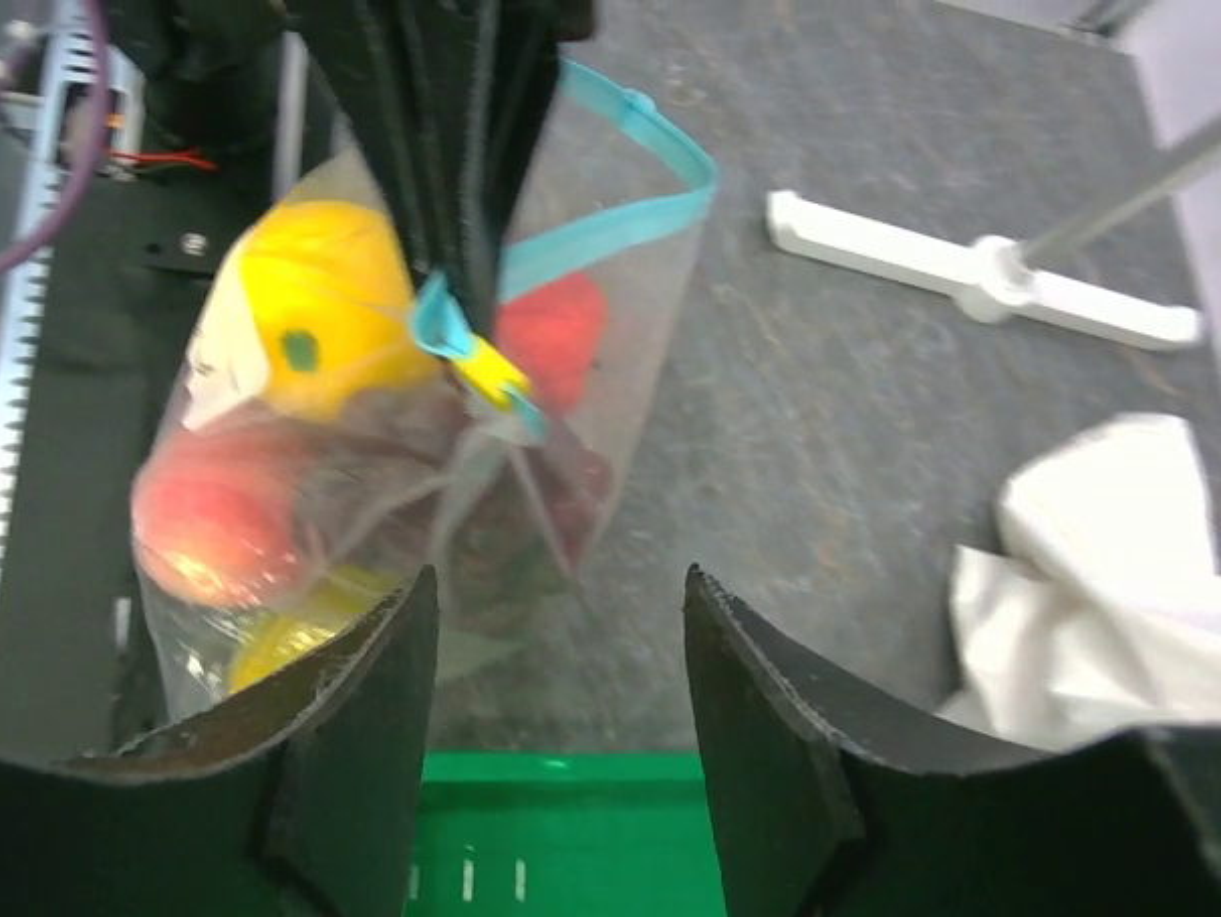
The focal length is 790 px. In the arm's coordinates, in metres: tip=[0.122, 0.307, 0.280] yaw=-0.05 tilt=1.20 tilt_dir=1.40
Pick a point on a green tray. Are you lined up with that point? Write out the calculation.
Green tray: pixel (557, 861)
Where the gripper would land if lowered straight down: (410, 689)
Offset right in the picture ~ 0.075 m
Offset up in the picture ~ -0.081 m
Picture right, in the arm's axes = (cos(yaw), sin(yaw)) = (cos(-0.05), sin(-0.05)) = (0.999, -0.050)
Picture up, in the arm's axes = (-sin(yaw), cos(yaw)) = (0.050, 0.999)
Move = offset right * picture right + offset up * picture up = 0.075 * (0.999, -0.050) + (-0.081) * (0.050, 0.999) = (0.071, -0.085) m
Target = tip + move = (0.122, 0.307) + (0.071, -0.085) = (0.193, 0.222) m
Distance to move = sqrt(0.071**2 + (-0.085)**2) = 0.111 m
Lined up (within 0.02 m)? 0.111 >= 0.02, so no
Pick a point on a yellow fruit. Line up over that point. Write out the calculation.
Yellow fruit: pixel (323, 267)
Where the gripper would land if lowered straight down: (410, 689)
Offset right in the picture ~ -0.052 m
Offset up in the picture ~ 0.107 m
Picture right, in the arm's axes = (cos(yaw), sin(yaw)) = (cos(-0.05), sin(-0.05)) = (0.999, -0.050)
Picture up, in the arm's axes = (-sin(yaw), cos(yaw)) = (0.050, 0.999)
Move = offset right * picture right + offset up * picture up = -0.052 * (0.999, -0.050) + 0.107 * (0.050, 0.999) = (-0.047, 0.109) m
Target = tip + move = (0.122, 0.307) + (-0.047, 0.109) = (0.075, 0.416) m
Distance to move = sqrt((-0.047)**2 + 0.109**2) = 0.119 m
Already lined up (within 0.02 m)? 0.119 >= 0.02, so no
